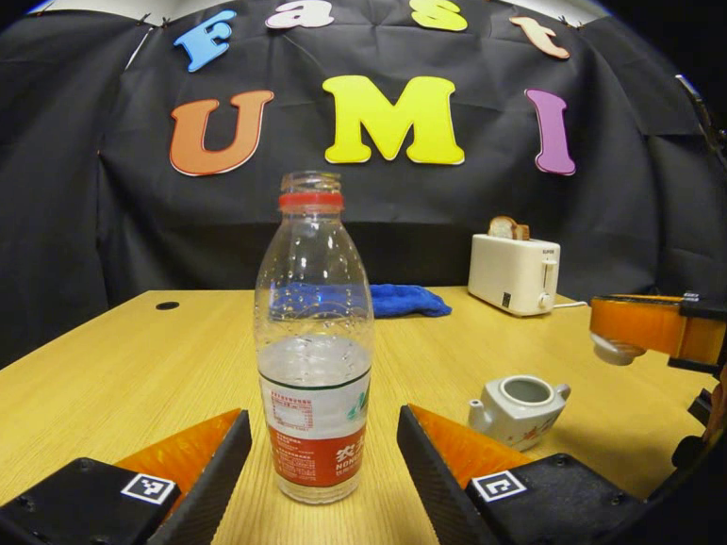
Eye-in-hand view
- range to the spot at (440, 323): 49 cm
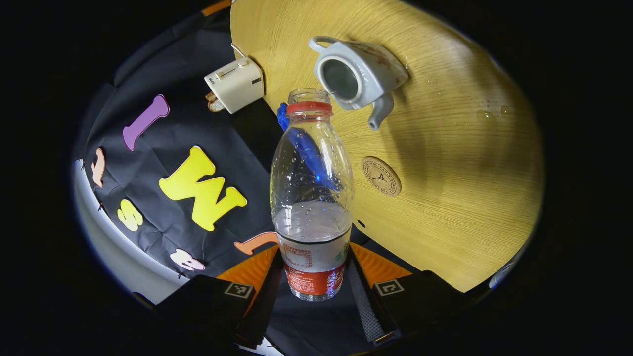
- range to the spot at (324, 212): 9 cm
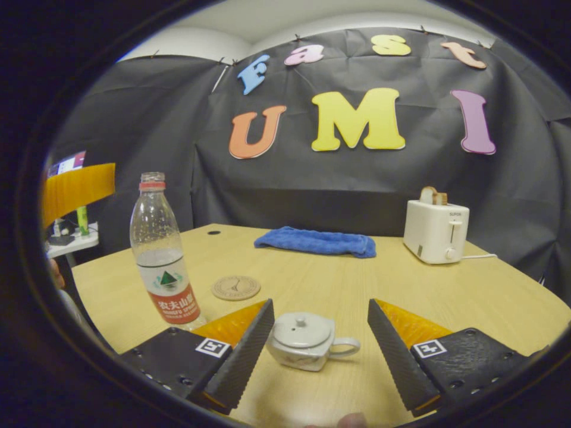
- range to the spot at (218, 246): 58 cm
